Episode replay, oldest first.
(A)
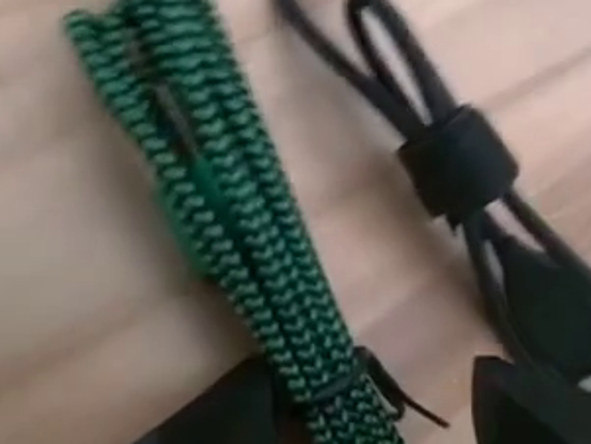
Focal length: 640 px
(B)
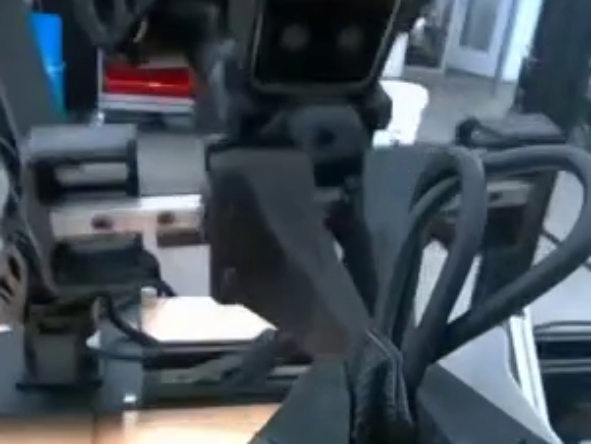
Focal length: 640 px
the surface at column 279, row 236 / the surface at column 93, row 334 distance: 35.6 cm
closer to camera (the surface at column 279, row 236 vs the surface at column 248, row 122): the surface at column 279, row 236
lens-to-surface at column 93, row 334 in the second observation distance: 49.2 cm
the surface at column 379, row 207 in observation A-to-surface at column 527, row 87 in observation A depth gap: 2.5 cm
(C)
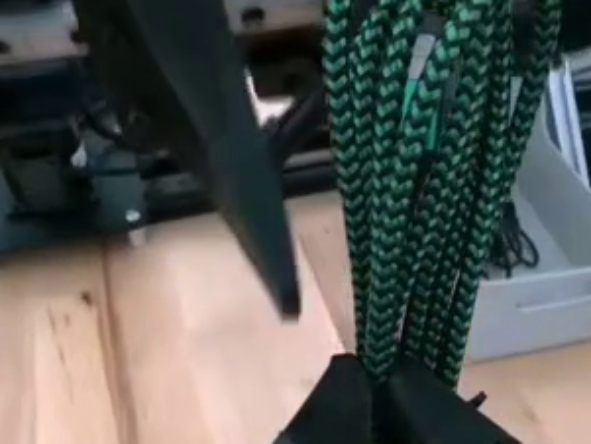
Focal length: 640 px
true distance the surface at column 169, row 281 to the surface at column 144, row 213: 5.4 cm
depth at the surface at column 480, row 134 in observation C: 9.4 cm
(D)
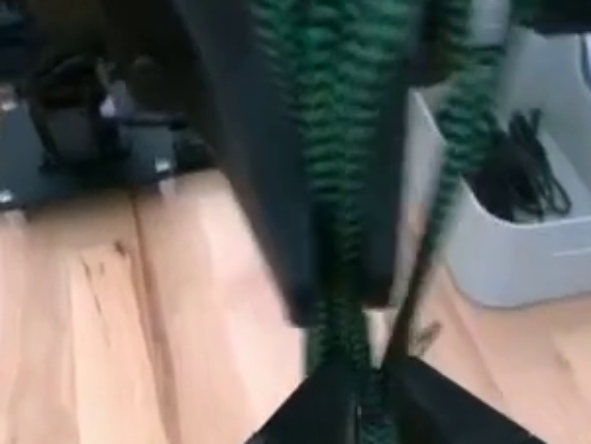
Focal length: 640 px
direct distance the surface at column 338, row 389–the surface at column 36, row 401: 31.5 cm
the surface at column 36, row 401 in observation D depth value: 35.4 cm
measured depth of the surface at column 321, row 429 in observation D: 7.5 cm
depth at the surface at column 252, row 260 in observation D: 42.4 cm
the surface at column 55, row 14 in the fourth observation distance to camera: 14.7 cm
